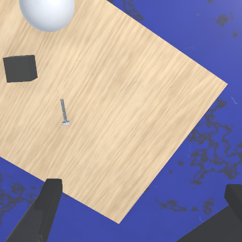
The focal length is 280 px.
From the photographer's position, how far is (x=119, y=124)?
427mm

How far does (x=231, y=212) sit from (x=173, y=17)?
1.398ft

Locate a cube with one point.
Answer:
(20, 68)

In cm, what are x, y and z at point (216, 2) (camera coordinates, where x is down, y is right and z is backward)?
(-15.7, 12.7, -38.0)

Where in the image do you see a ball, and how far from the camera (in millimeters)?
[48,13], 322 millimeters

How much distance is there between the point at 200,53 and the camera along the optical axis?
400 millimetres

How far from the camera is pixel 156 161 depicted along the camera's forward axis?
1.459 ft

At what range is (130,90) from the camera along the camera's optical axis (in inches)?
16.22

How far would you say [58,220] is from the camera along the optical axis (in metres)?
0.480

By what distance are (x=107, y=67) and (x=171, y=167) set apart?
0.186 m

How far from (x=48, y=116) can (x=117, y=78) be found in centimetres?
11.9

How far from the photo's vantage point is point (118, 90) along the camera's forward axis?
41.2 cm

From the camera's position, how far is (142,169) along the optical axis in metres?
0.449

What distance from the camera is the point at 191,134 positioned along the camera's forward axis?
43.5cm

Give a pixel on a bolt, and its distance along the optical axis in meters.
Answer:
(64, 113), 0.413 meters

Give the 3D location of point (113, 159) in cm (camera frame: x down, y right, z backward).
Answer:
(6.1, -1.2, -44.4)
